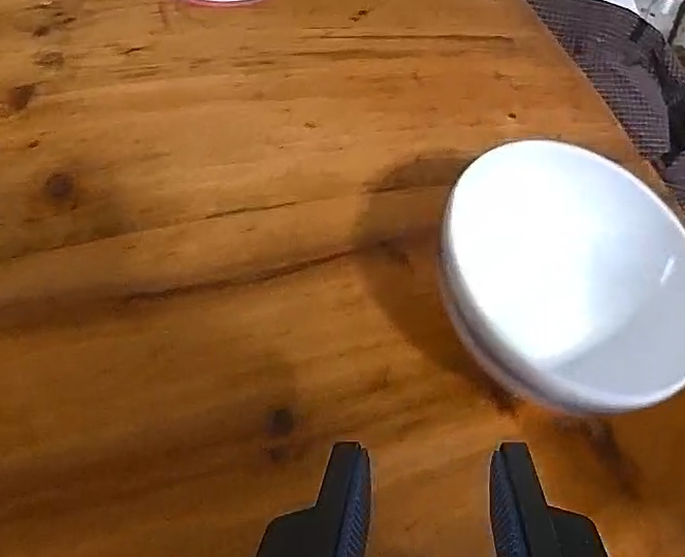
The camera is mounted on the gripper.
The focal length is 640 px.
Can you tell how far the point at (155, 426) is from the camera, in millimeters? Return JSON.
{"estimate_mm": 214}

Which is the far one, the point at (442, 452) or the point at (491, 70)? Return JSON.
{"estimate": "point at (491, 70)"}

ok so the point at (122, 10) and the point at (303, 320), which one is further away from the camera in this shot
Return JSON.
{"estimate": "point at (122, 10)"}

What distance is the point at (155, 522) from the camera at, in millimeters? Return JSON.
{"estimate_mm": 196}

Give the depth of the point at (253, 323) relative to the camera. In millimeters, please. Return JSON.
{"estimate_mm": 243}

